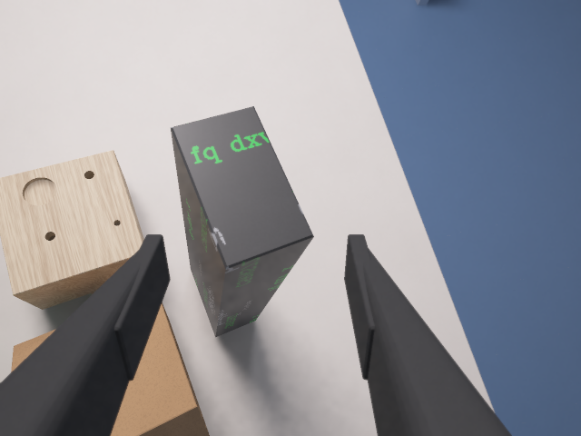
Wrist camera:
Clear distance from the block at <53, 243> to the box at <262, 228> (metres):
0.03
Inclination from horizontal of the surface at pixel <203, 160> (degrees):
0
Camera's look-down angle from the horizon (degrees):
66
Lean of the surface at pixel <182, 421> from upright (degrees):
40
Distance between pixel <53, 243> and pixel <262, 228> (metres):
0.21
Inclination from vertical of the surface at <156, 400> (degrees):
50
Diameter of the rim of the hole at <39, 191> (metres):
0.02
